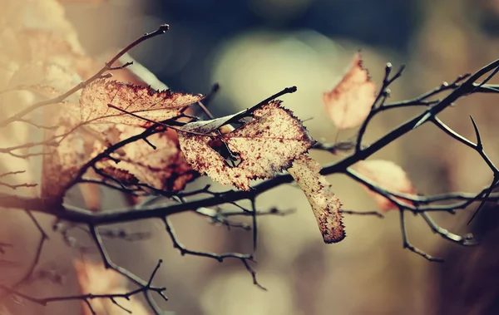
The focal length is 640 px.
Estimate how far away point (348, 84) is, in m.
0.27
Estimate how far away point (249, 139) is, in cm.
19.3
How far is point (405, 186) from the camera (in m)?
0.27
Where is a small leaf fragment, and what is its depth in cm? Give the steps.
Pixel: (248, 145)
Edges: (185, 155), (309, 137)
Size in the image = √((309 - 185)² + (155 - 137)²) = 125 px
Actual size ≈ 3.8 cm
Distance from the camera = focal length · actual size / size in the image = 640 · 3.8 / 125 = 19.5 cm
